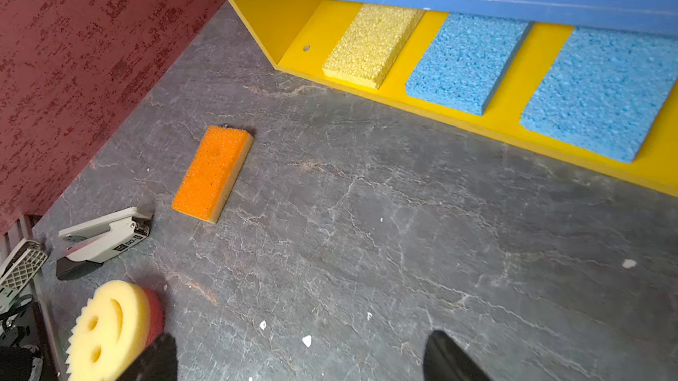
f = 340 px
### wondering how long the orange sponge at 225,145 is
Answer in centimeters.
11.6 cm

